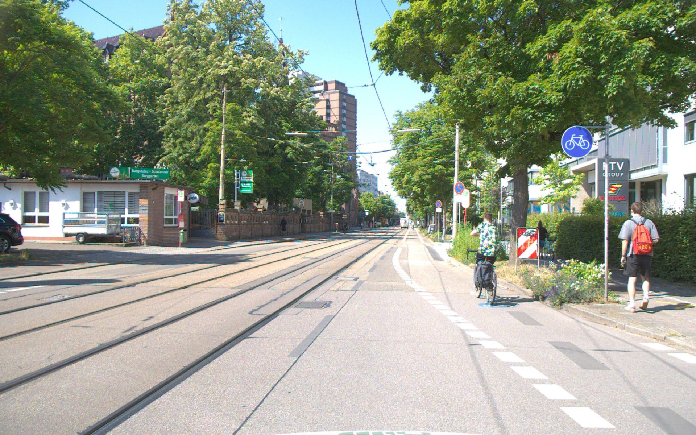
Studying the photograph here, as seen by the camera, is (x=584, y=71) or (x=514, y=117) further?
(x=514, y=117)

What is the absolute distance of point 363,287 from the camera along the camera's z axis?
538 inches

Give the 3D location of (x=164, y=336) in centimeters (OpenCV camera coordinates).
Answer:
(-252, 155, 780)

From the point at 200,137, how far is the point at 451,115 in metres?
40.4

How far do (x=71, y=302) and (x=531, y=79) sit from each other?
10.0 m

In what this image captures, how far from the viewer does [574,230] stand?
24.0 meters

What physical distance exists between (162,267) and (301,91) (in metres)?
53.2

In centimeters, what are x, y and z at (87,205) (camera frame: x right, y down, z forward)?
(-1506, -47, 3311)

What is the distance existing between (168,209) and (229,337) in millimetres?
29903

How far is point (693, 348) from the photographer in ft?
23.6

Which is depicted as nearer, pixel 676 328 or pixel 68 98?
pixel 676 328

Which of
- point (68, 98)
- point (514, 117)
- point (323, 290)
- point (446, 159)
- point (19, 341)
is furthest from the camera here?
point (446, 159)

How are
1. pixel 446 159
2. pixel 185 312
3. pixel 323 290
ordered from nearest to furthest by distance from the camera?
pixel 185 312
pixel 323 290
pixel 446 159

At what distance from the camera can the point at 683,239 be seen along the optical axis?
14.3 m

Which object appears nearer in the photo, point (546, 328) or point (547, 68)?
point (546, 328)

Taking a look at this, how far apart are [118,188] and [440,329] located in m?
28.4

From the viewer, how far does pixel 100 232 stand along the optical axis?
3083 centimetres

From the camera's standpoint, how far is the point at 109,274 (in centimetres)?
1680

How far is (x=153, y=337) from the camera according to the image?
772 cm

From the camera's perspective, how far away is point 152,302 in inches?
428

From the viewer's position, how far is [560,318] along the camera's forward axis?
9610 mm

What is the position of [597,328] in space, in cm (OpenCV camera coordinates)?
(360, 161, 864)

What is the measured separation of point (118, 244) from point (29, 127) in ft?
33.2
